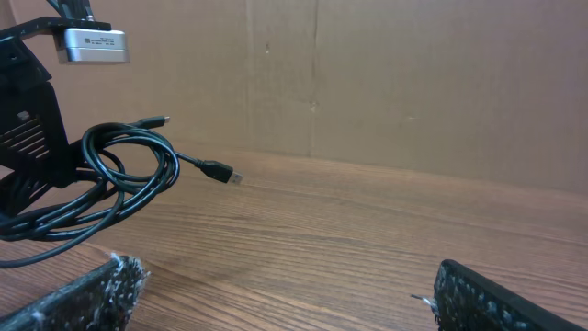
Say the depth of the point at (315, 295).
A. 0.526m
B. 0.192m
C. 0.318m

C. 0.318m

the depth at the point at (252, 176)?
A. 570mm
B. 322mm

A. 570mm

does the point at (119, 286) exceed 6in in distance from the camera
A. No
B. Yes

A. No

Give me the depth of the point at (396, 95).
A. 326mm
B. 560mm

B. 560mm

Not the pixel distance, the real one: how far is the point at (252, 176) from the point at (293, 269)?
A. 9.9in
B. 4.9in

A. 9.9in

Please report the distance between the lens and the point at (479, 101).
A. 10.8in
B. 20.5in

B. 20.5in

